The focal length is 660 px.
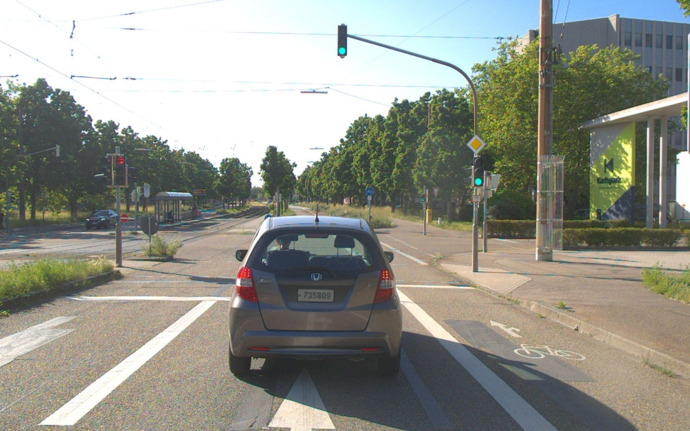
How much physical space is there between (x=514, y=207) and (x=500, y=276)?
1316 inches

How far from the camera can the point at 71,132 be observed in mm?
65779

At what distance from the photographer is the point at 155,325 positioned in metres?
9.05

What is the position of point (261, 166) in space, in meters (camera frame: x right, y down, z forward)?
(-7.16, -4.01, 56.65)

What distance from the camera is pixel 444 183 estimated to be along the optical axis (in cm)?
5525

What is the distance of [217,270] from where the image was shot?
17.9 m

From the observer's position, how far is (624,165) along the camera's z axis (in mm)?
49550

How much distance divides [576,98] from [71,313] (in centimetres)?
5022

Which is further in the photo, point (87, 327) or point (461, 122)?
point (461, 122)

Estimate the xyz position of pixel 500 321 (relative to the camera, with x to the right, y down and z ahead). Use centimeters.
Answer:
(238, 154, 1010)

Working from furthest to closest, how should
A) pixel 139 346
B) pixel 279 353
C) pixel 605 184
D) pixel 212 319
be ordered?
1. pixel 605 184
2. pixel 212 319
3. pixel 139 346
4. pixel 279 353

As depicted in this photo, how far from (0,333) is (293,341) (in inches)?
187

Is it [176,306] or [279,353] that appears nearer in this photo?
[279,353]

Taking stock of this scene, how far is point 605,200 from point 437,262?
34.3 metres

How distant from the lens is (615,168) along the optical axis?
50510 millimetres

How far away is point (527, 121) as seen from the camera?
5507cm

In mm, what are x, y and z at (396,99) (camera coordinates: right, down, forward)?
(6164, -13333, 79094)

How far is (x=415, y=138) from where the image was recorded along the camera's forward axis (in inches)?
2584

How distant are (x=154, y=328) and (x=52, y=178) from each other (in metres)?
62.8

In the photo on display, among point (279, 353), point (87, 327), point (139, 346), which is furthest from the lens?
point (87, 327)

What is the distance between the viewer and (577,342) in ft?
27.8

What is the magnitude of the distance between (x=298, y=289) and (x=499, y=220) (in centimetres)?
3939

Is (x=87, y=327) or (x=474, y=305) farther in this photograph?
(x=474, y=305)
